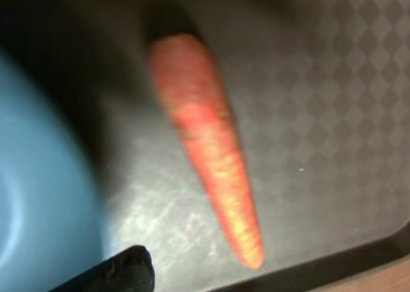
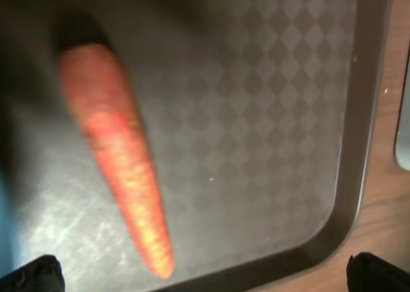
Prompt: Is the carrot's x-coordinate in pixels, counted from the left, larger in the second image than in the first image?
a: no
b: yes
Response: a

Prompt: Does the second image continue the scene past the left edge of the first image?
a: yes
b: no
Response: b

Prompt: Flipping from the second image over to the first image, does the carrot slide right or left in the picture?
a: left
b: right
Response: b

